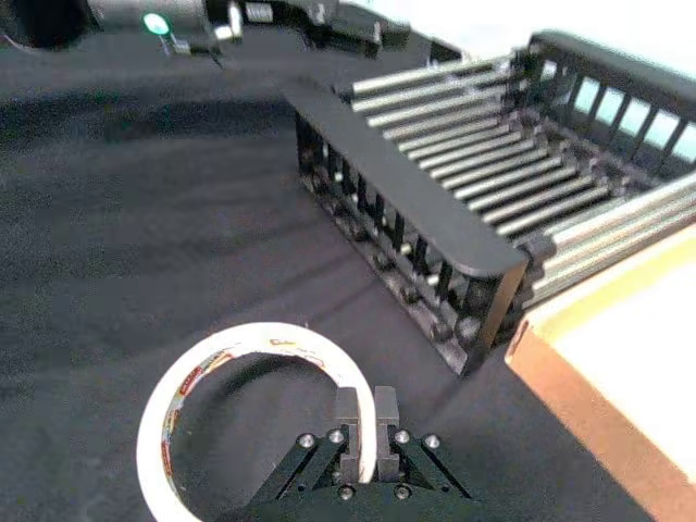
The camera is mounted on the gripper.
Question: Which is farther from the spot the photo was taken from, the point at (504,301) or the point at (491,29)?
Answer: point at (491,29)

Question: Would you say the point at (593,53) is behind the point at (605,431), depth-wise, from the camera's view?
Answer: Yep.

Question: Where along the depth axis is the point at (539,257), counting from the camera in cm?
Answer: 19.2

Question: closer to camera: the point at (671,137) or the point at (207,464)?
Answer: point at (207,464)

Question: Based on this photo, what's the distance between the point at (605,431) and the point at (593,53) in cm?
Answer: 30.4

